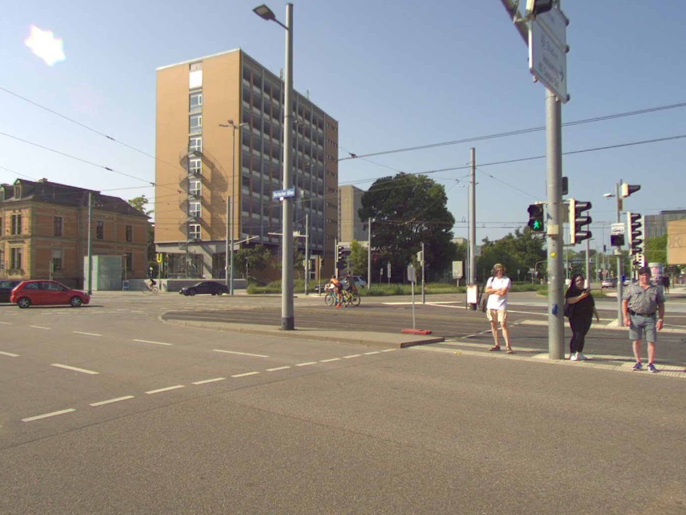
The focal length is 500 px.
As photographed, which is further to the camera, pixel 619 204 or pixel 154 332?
pixel 619 204

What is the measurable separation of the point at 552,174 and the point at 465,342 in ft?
14.8

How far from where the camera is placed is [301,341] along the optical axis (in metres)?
11.9

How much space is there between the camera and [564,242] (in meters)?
10.0

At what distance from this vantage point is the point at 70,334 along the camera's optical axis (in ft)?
41.7

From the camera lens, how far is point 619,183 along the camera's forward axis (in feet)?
58.0

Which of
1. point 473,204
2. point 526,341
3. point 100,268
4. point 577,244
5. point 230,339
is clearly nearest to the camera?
point 577,244

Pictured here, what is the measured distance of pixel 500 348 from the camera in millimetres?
11067

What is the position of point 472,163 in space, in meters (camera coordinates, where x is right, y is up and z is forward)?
(6.25, 4.45, 25.21)

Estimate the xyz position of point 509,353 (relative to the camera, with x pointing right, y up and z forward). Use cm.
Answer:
(336, -191, 1059)

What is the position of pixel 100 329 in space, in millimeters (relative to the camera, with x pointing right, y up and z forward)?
(-7340, -2133, 14411)

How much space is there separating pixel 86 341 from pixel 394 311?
53.3 ft

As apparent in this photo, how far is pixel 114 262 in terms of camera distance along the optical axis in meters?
59.2

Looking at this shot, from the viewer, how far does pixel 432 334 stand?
14.9 meters

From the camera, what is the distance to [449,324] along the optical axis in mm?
18179

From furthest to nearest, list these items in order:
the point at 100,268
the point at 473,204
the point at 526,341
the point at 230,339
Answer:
1. the point at 100,268
2. the point at 473,204
3. the point at 526,341
4. the point at 230,339

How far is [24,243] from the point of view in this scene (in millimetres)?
58349

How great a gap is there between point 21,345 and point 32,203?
190ft

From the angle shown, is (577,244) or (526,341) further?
(526,341)

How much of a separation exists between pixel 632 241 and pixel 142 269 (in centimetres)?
7129

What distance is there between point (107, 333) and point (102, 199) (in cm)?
6596

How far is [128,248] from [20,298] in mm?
51328

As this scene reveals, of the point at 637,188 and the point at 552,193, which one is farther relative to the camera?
the point at 637,188
